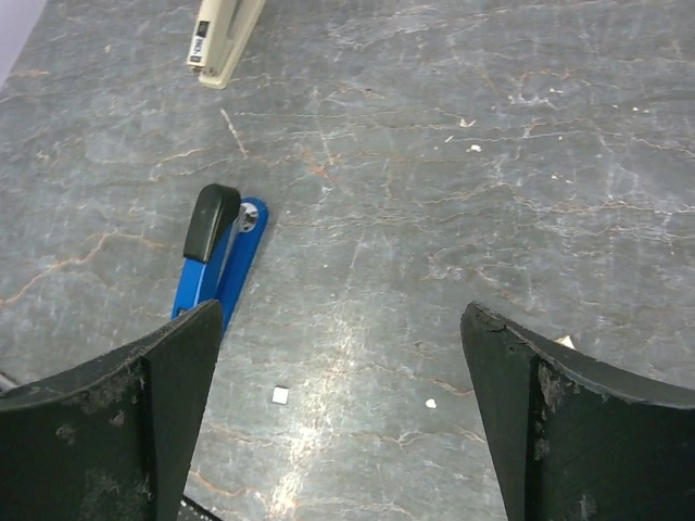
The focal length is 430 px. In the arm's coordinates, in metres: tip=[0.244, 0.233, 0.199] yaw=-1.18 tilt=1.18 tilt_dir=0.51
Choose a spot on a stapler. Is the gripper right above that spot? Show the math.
Stapler: at (225, 22)
Going straight down, the gripper lands at: (414, 350)
Gap right in the picture ≈ -0.161 m
Gap up in the picture ≈ 0.319 m
Picture right, in the arm's axes = (cos(yaw), sin(yaw)) = (cos(-1.18), sin(-1.18)) = (0.381, -0.925)
Picture up, in the arm's axes = (-sin(yaw), cos(yaw)) = (0.925, 0.381)
Move = gap right · picture right + gap up · picture up = -0.161 · (0.381, -0.925) + 0.319 · (0.925, 0.381) = (0.234, 0.270) m
Goal = tip + move = (0.244, 0.233) + (0.234, 0.270) = (0.478, 0.503) m
Length of the move = √(0.234² + 0.270²) = 0.357 m
Lined up (within 0.02 m)? 0.357 ≥ 0.02, so no
